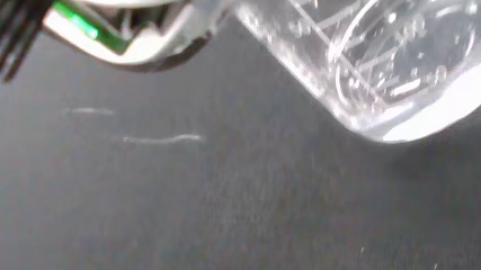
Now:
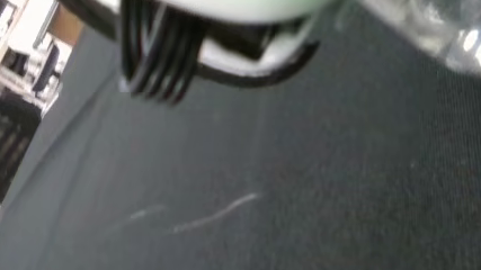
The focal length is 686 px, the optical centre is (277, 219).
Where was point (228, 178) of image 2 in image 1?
[175, 112]
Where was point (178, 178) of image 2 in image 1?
[128, 92]
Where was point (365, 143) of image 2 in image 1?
[285, 130]
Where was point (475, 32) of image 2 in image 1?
[363, 112]
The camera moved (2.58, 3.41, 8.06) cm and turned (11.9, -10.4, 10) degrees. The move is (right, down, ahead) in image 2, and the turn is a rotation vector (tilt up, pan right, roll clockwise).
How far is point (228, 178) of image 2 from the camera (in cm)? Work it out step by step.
Match in image 1: (175, 112)
Lens distortion: small
Corrected for the turn = (175, 112) rotated by (-11.9, 10.4, -10) degrees = (296, 264)
Parallax in y = 264 - 178 = 86 px
Pixels from centre = 264 - 219 = 45 px
Depth = (focal length * move down - pixels from centre * move ahead) / parallax = (686 * 3.41 - 45 * 8.06) / 86 = (2339.26 - 362.7) / 86 = 1976.56 / 86 = 23.0 cm
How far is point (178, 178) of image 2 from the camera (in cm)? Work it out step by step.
Match in image 1: (128, 92)
Lens distortion: small
Corrected for the turn = (128, 92) rotated by (-11.9, 10.4, -10) degrees = (249, 253)
Parallax in y = 253 - 178 = 75 px
Pixels from centre = 253 - 219 = 34 px
Depth = (focal length * move down - pixels from centre * move ahead) / parallax = (686 * 3.41 - 34 * 8.06) / 75 = (2339.26 - 274.04) / 75 = 2065.22 / 75 = 27.5 cm
